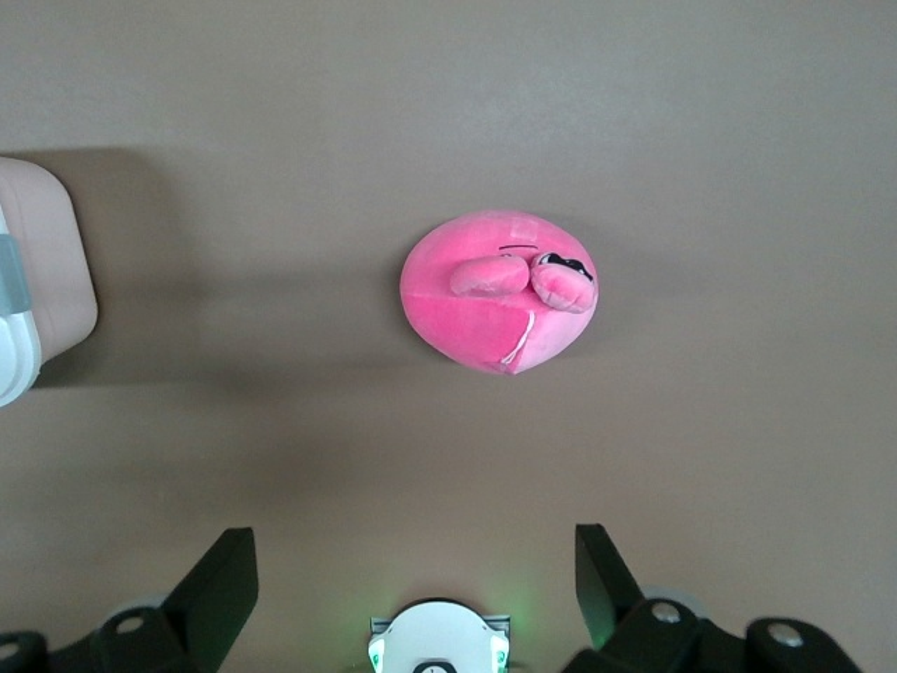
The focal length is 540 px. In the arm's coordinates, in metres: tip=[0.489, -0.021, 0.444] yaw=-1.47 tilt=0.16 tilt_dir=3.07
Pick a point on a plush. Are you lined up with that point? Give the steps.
Plush: at (496, 286)
Going straight down, the gripper lands at: (444, 308)
Gap right in the picture ≈ 0.041 m
Gap up in the picture ≈ 0.030 m
Picture right, in the arm's axes = (cos(yaw), sin(yaw)) = (cos(-1.47), sin(-1.47)) = (0.101, -0.995)
Picture up, in the arm's axes = (-sin(yaw), cos(yaw)) = (0.995, 0.101)
Move = gap right · picture right + gap up · picture up = 0.041 · (0.101, -0.995) + 0.030 · (0.995, 0.101) = (0.034, -0.038) m
New position = tip + move = (0.489, -0.021) + (0.034, -0.038) = (0.523, -0.059) m
Length of the move = √(0.034² + (-0.038)²) = 0.051 m
Lined up (within 0.02 m)? 0.051 ≥ 0.02, so no
